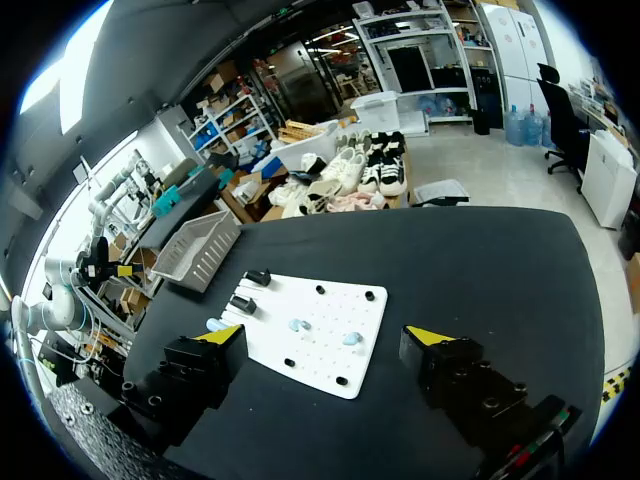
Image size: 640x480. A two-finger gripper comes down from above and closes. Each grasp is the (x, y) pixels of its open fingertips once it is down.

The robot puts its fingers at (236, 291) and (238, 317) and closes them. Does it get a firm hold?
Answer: No

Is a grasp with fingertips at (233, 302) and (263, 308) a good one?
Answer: Yes

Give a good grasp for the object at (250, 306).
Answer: [[244, 326], [251, 290]]

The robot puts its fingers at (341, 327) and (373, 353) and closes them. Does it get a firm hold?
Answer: Yes

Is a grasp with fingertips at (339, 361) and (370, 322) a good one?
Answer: Yes

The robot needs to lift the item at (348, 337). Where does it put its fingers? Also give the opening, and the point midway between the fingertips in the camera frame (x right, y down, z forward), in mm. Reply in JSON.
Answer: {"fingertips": [[346, 333], [364, 351]], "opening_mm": 37, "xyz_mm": [38, 114, 245]}

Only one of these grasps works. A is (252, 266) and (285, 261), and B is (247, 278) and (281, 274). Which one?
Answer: B

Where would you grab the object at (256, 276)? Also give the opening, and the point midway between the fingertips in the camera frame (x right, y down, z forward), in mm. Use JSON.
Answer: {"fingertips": [[260, 296], [261, 266]], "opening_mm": 73, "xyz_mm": [-121, 57, 388]}

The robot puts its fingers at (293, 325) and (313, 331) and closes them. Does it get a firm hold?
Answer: Yes

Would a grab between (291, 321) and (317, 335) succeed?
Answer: Yes

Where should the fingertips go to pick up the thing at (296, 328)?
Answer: [[302, 315], [302, 344]]

